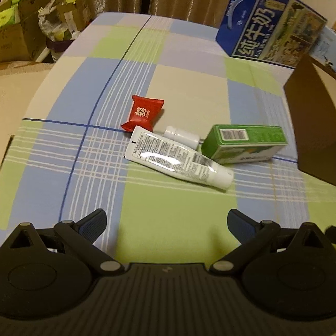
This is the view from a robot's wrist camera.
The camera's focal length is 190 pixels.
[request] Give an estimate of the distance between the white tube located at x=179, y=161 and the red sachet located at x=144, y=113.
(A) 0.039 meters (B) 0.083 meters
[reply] B
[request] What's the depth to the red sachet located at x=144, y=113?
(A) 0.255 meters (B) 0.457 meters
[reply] A
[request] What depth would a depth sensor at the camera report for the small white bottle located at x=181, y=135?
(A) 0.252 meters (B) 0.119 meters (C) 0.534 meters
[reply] A
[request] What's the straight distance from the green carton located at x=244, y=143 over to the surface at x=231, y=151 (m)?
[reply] 0.020 meters
